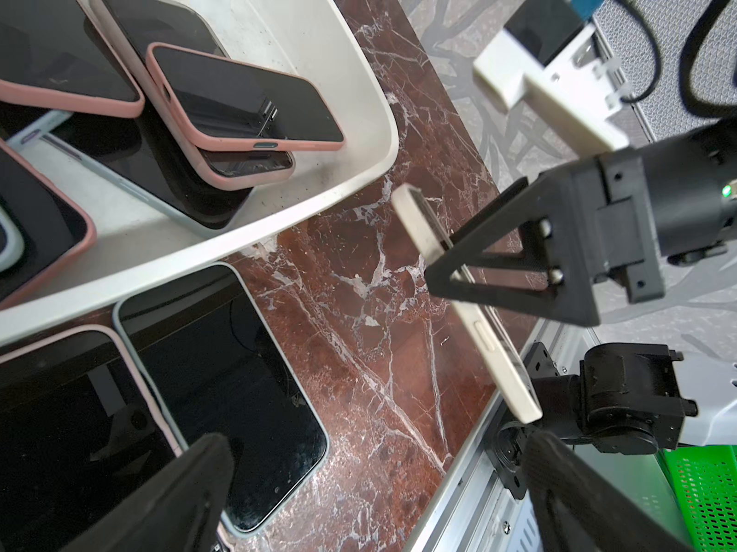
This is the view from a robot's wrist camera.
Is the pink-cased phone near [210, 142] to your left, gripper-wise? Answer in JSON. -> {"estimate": true}
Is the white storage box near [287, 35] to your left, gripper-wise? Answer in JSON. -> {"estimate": true}
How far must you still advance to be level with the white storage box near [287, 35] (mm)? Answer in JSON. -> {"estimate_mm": 309}
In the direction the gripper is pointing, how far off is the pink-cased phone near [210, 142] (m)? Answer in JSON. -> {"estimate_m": 0.150}
